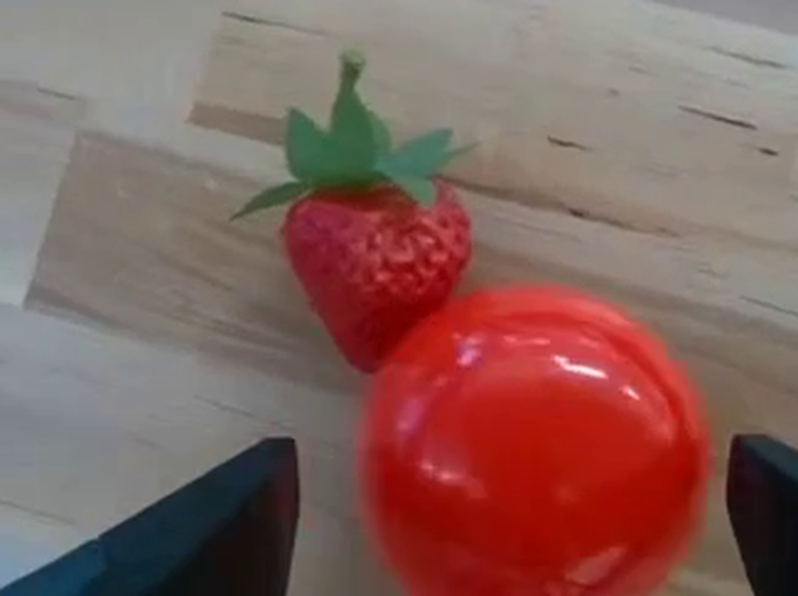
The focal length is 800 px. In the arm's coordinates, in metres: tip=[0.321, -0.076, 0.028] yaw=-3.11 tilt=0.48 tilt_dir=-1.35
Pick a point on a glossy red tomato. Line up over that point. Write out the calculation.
Glossy red tomato: pixel (534, 462)
Where the gripper would land: (524, 469)
Gap right in the image ≈ 0.002 m
Gap up in the image ≈ 0.001 m
Image right, in the arm's axes = (cos(yaw), sin(yaw)) = (cos(-3.11), sin(-3.11)) = (-1.000, -0.032)
Image up, in the arm's axes = (-sin(yaw), cos(yaw)) = (0.032, -1.000)
Move = gap right × image right + gap up × image up = 0.002 × (-1.000, -0.032) + 0.001 × (0.032, -1.000) = (-0.002, -0.001) m
New position = tip + move = (0.321, -0.076) + (-0.002, -0.001) = (0.319, -0.077) m
Distance to move = √((-0.002)² + (-0.001)²) = 0.002 m
Lined up already (within 0.02 m)? 0.002 < 0.02, so yes
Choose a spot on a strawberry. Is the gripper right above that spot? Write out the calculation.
Strawberry: pixel (376, 258)
Where the gripper would land: (524, 469)
Gap right in the image ≈ -0.022 m
Gap up in the image ≈ 0.031 m
Image right, in the arm's axes = (cos(yaw), sin(yaw)) = (cos(-3.11), sin(-3.11)) = (-1.000, -0.032)
Image up, in the arm's axes = (-sin(yaw), cos(yaw)) = (0.032, -1.000)
Move = gap right × image right + gap up × image up = -0.022 × (-1.000, -0.032) + 0.031 × (0.032, -1.000) = (0.023, -0.030) m
New position = tip + move = (0.321, -0.076) + (0.023, -0.030) = (0.344, -0.106) m
Distance to move = √(0.023² + (-0.030)²) = 0.038 m
Lined up (within 0.02 m)? 0.038 ≥ 0.02, so no
